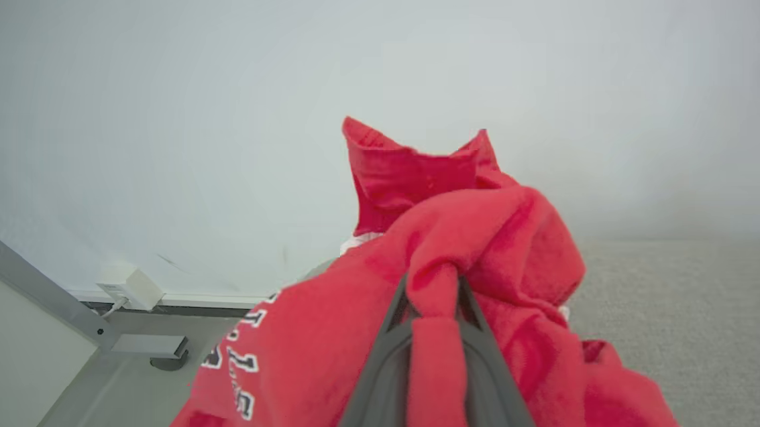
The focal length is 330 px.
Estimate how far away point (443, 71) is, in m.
0.346
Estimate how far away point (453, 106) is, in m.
0.370
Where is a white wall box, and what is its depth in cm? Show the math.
Position in the image: (130, 285)
Endpoints: (105, 267), (152, 310)
Size in the image = √((152 − 105)² + (310 − 267)²) = 64 px
Physical size ≈ 13.4 cm
Depth = focal length × physical size / size in the image = 330 × 13.4 / 64 = 69.1 cm
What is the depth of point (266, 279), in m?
0.662
